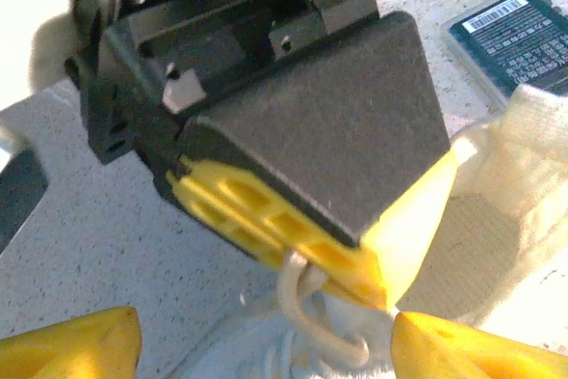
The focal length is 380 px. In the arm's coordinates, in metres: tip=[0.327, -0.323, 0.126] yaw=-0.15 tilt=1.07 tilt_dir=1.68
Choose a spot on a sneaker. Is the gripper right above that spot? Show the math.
Sneaker: at (312, 364)
Where the gripper would land: (325, 357)
Offset right in the picture ≈ -0.007 m
Offset up in the picture ≈ -0.001 m
Picture right, in the arm's axes = (cos(yaw), sin(yaw)) = (cos(-0.15), sin(-0.15)) = (0.989, -0.149)
Picture up, in the arm's axes = (-sin(yaw), cos(yaw)) = (0.149, 0.989)
Move = offset right * picture right + offset up * picture up = -0.007 * (0.989, -0.149) + (-0.001) * (0.149, 0.989) = (-0.007, 0.000) m
Target = tip + move = (0.327, -0.323) + (-0.007, 0.000) = (0.320, -0.323) m
Distance to move = sqrt((-0.007)^2 + 0.000^2) = 0.007 m
Lined up (within 0.02 m)? 0.007 < 0.02, so yes
